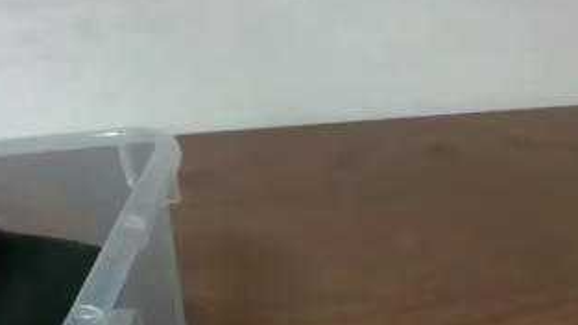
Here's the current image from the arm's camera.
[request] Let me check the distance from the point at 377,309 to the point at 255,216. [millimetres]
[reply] Around 148 mm.
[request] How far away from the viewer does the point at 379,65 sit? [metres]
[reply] Around 0.597 m.
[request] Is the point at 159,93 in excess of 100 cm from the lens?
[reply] Nope.
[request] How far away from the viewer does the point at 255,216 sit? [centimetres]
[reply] Around 47.6 cm.
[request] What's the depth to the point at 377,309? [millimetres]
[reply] Around 361 mm.
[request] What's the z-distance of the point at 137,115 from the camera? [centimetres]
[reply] Around 63.3 cm.
